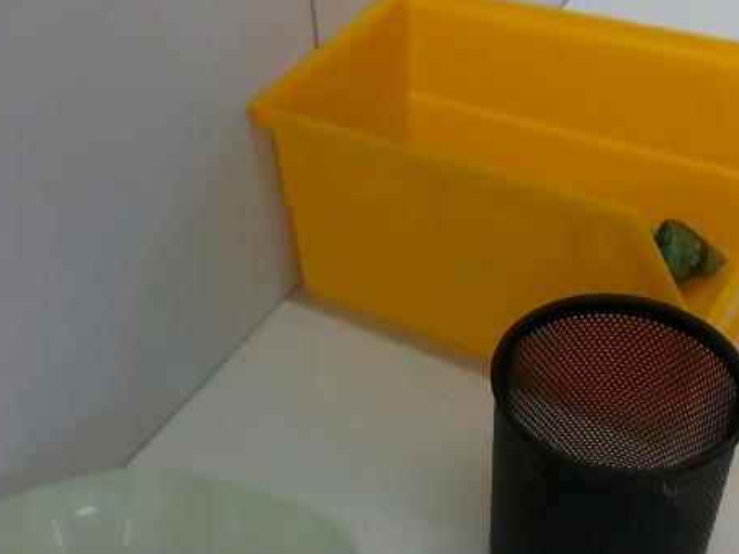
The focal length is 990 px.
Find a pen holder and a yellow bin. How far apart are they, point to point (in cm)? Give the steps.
Pen holder: at (623, 399), depth: about 38.3 cm
Yellow bin: at (435, 183), depth: about 41.9 cm
Offset in the image plane: about 11.1 cm
Depth offset = 41.9 - 38.3 = 3.6 cm
Distance = sqrt(offset in the image plane^2 + depth offset^2) = sqrt(11.1^2 + 3.6^2) = 11.7 cm
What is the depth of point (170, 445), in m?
0.463
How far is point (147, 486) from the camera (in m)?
0.377
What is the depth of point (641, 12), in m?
0.737
